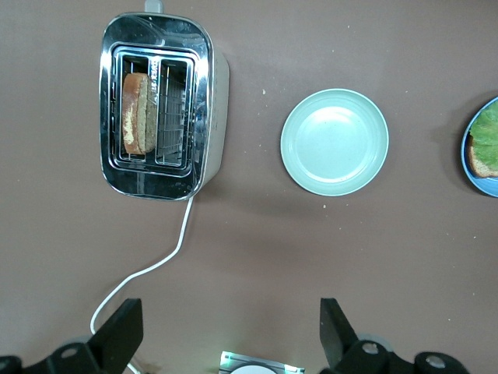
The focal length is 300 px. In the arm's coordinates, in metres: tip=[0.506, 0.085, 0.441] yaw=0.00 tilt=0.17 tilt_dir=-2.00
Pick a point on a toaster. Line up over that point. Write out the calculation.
Toaster: pixel (204, 93)
Spot straight below the gripper: (262, 166)
Gap right in the image ≈ -0.068 m
Gap up in the image ≈ 0.128 m
Image right, in the arm's axes = (cos(yaw), sin(yaw)) = (cos(0.00), sin(0.00)) = (1.000, 0.000)
Image up, in the arm's axes = (-sin(yaw), cos(yaw)) = (0.000, 1.000)
Move = gap right × image right + gap up × image up = -0.068 × (1.000, 0.000) + 0.128 × (0.000, 1.000) = (-0.068, 0.128) m
Goal = tip + move = (0.506, 0.085) + (-0.068, 0.128) = (0.438, 0.213) m
Distance to move = √((-0.068)² + 0.128²) = 0.145 m
Already lined up (within 0.02 m)? 0.145 ≥ 0.02, so no
